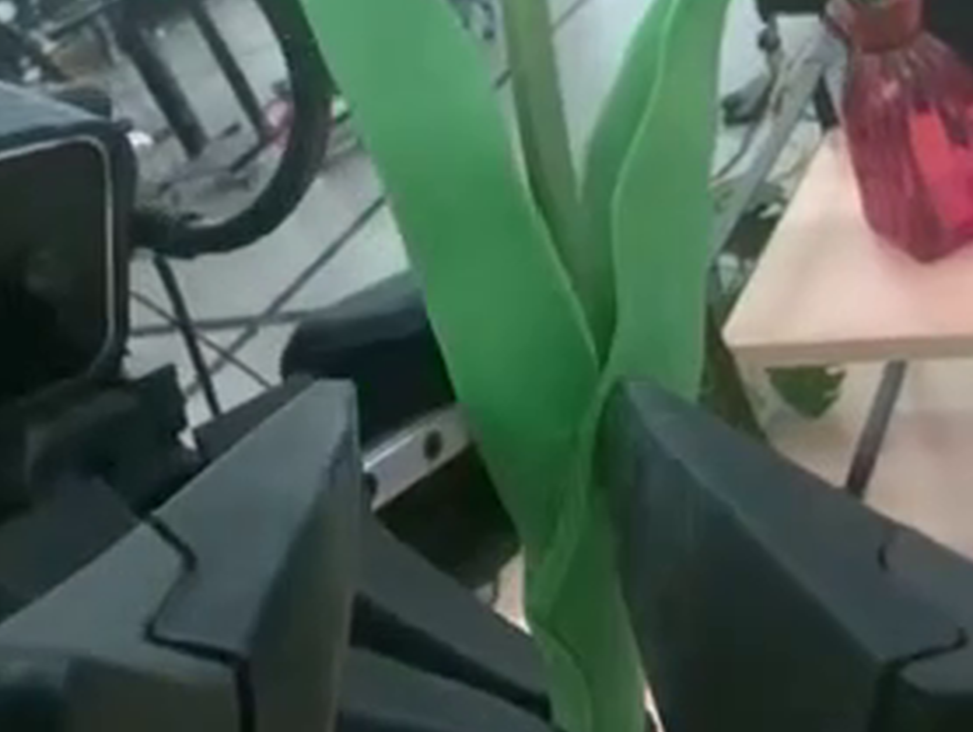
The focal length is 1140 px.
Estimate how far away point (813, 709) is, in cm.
6.7
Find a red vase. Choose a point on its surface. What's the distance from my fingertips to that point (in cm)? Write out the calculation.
Where the fingertips would meet: at (484, 418), depth: about 10.9 cm
Red vase: at (943, 183), depth: about 46.3 cm
Ahead = object depth - fingertip depth = 46.3 - 10.9 = 35.4 cm
Right of the fingertips: about 22.3 cm
Down from the fingertips: about -3.5 cm
Straight-line distance = sqrt(ahead^2 + right^2 + down^2) = sqrt(35.4^2 + 22.3^2 + (-3.5)^2) = 42.0 cm
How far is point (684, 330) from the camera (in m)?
0.11
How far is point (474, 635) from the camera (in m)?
0.13
